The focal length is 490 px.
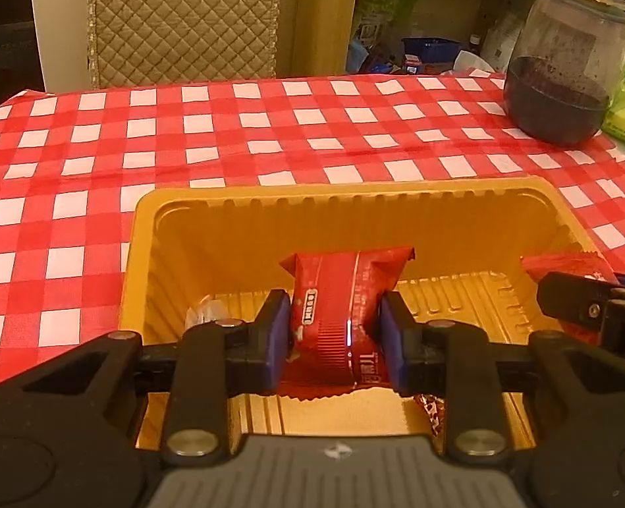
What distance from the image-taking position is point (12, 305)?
280mm

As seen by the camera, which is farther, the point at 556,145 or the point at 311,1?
the point at 311,1

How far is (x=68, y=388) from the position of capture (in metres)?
0.083

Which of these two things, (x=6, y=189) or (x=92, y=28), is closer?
(x=6, y=189)

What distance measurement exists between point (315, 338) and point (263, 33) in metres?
1.015

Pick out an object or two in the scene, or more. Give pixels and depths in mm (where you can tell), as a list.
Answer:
- red snack packet (344,306): 147 mm
- dark glass jar (564,69)
- yellow plastic tray (337,221): 298 mm

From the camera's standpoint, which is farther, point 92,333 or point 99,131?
point 99,131

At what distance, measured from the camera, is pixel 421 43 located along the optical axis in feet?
3.890

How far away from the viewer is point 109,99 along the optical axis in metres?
0.462

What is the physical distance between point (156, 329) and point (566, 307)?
0.601ft

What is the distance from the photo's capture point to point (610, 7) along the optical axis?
0.389m

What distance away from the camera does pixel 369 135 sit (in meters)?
0.456

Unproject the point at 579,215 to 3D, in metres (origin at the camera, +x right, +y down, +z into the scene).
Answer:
(0.243, -0.028, 0.400)

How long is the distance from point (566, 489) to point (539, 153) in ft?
1.594

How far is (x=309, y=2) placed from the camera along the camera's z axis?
1088 mm

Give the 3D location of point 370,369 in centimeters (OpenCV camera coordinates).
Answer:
(1.6, 3.3, 13.8)

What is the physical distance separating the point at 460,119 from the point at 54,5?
111.5 cm

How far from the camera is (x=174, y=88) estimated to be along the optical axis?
1.591 ft
